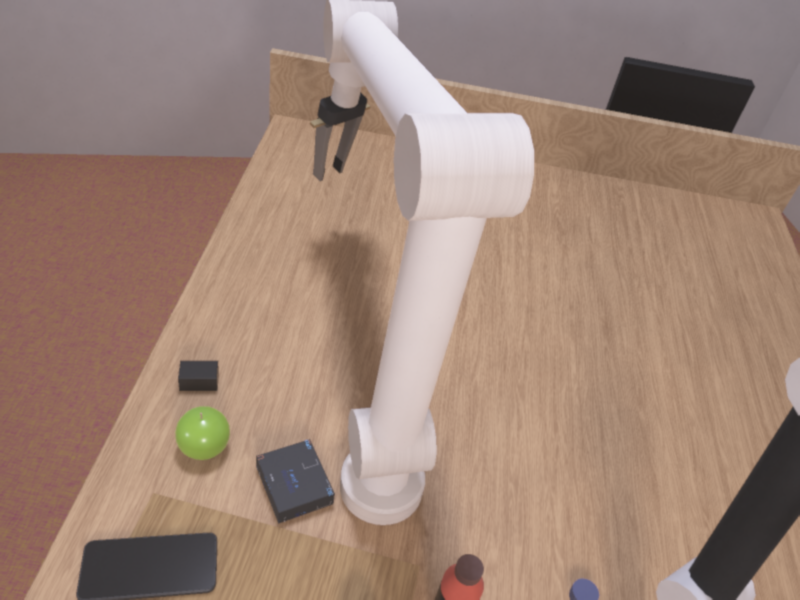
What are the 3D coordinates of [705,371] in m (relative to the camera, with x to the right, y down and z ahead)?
(0.508, 0.119, 1.220)

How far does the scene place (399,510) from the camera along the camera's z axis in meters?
0.925

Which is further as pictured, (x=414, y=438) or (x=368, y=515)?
(x=368, y=515)

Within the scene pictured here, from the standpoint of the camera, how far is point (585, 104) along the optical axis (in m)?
3.176

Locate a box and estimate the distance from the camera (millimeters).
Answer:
[294,480], 942 millimeters

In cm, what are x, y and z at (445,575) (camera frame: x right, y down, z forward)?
(5.0, 30.4, 81.0)

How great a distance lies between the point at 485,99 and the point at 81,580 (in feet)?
3.769

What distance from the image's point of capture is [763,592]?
3.102ft

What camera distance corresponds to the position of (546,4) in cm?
282.6

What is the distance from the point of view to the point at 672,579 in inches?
27.90

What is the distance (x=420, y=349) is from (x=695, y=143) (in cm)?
107.8

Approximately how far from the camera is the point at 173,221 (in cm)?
273.0

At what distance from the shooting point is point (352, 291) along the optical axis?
1.247 metres

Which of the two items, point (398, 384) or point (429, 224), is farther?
point (398, 384)

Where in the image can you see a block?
(198, 376)

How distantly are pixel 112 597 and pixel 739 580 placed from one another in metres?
0.656

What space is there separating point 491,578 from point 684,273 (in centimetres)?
76.4

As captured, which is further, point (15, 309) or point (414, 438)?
point (15, 309)

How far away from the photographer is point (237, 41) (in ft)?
8.960
